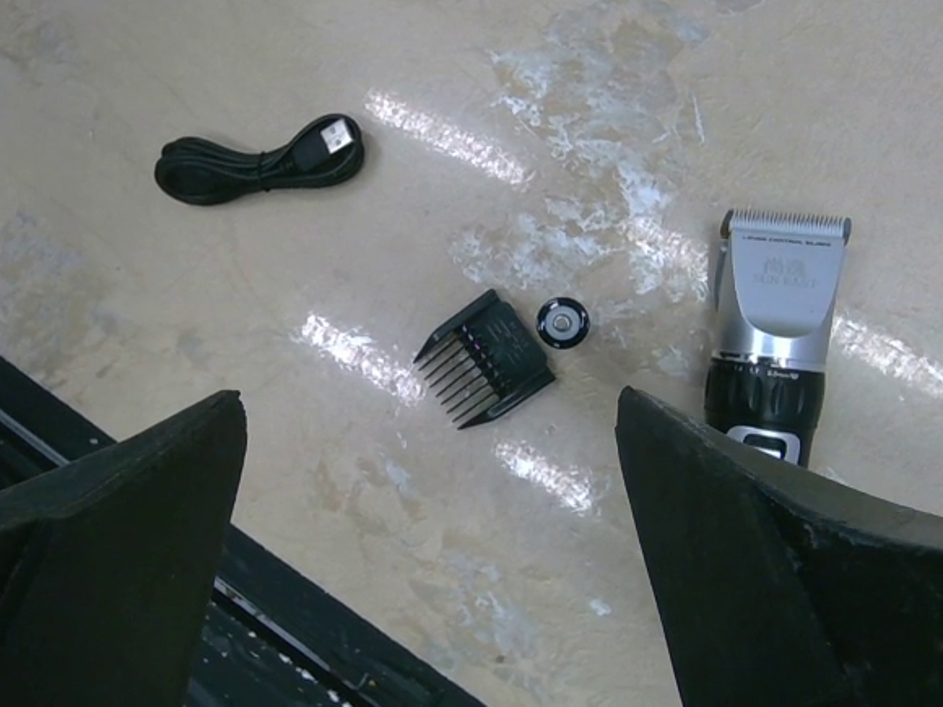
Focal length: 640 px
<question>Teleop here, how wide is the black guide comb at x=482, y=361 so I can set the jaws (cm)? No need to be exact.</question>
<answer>5 centimetres or so.</answer>
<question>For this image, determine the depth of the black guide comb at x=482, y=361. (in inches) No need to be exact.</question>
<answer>It's roughly 11 inches from the lens.</answer>
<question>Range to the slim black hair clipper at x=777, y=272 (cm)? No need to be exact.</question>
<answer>23 centimetres or so.</answer>
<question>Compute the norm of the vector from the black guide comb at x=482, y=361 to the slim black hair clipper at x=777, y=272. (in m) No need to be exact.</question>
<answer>roughly 0.12 metres</answer>
